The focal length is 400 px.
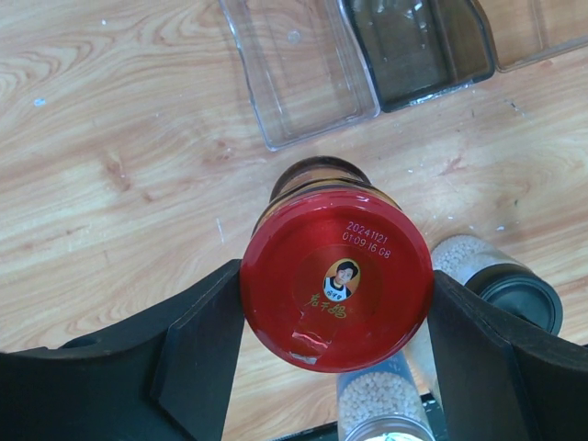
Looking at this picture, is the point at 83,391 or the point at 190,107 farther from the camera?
the point at 190,107

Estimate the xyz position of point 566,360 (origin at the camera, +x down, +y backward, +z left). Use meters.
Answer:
(0.023, -0.061, -0.045)

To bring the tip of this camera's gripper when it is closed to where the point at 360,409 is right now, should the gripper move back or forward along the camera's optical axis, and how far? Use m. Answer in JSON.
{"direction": "forward", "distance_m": 0.095}

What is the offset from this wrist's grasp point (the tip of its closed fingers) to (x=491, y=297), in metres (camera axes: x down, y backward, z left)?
(0.027, -0.083, -0.106)

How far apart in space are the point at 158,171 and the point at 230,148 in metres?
0.064

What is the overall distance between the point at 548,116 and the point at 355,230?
284 mm

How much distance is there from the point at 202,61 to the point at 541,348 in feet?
1.053

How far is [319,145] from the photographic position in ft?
1.085

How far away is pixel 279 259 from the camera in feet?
0.422

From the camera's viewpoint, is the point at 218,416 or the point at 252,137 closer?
the point at 218,416

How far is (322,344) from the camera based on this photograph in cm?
13.5

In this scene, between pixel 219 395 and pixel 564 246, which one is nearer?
pixel 219 395

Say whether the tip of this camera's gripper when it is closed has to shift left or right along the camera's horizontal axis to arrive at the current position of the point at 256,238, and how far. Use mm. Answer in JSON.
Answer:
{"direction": "left", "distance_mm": 28}

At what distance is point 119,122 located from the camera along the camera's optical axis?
0.341m

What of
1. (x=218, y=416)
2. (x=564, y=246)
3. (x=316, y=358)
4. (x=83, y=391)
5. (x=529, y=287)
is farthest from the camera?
(x=564, y=246)

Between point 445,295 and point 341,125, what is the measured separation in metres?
0.235

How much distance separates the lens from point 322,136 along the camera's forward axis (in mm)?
329

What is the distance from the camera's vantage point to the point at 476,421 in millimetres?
85

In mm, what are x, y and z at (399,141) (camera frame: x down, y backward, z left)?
(-66, -325, -88)

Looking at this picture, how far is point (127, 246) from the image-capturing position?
36.1cm

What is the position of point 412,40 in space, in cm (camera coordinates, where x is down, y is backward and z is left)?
(-14.4, -30.9, -9.5)

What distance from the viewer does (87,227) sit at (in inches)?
14.17

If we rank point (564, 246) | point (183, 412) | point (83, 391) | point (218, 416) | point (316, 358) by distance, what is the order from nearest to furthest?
point (83, 391) → point (183, 412) → point (218, 416) → point (316, 358) → point (564, 246)

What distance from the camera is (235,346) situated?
13.0cm

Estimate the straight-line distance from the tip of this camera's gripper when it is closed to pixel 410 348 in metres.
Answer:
0.239

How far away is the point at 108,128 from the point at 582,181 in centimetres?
40.5

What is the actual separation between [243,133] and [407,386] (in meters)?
0.231
